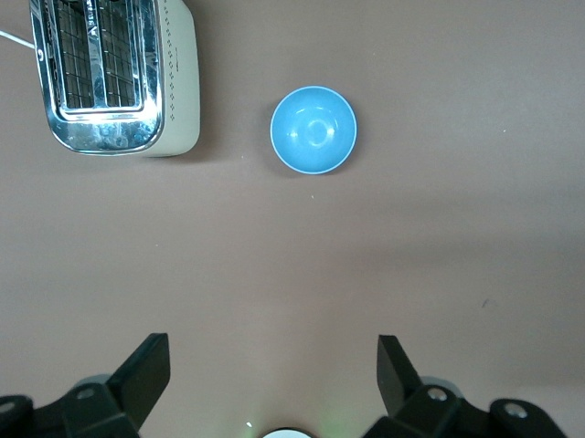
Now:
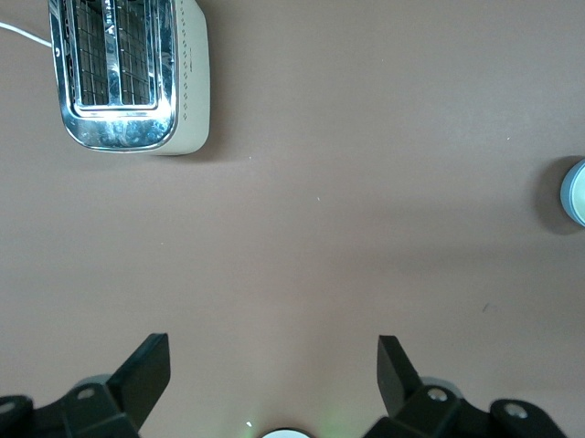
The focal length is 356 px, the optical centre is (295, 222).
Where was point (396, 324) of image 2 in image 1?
[395, 323]
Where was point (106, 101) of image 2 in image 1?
[92, 104]
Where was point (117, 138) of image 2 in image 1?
[104, 141]
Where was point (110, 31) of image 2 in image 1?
[92, 32]
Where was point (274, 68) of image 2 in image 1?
[264, 66]
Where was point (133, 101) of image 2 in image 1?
[120, 103]
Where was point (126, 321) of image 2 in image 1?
[123, 324]
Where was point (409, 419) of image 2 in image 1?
on the gripper
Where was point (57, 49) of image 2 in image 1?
[40, 52]
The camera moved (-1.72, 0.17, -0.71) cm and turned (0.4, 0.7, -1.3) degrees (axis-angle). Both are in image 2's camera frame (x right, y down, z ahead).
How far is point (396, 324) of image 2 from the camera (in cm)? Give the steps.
Same point in image 1: (395, 323)
Lens distortion: small
Corrected for the turn = (395, 323) rotated by (-0.4, -0.7, 1.3) degrees = (388, 328)
Shift in x = 388 − 396 = -8 px, too small to triangulate
Depth by eye ≈ 66.1 cm
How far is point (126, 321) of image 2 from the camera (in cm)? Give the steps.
Same point in image 1: (123, 324)
Lens distortion: small
Corrected for the turn = (123, 324) rotated by (-0.4, -0.7, 1.3) degrees = (115, 323)
Shift in x = 115 − 126 = -11 px
Pixels from centre = 115 − 295 = -180 px
Depth = (focal length × move right − pixels from centre × move ahead) ÷ shift = (356 × (-1.72) − (-180) × (-0.71)) ÷ (-11) = (-612.32 − 127.8) ÷ (-11) = -740.12 ÷ (-11) = 67.3 cm
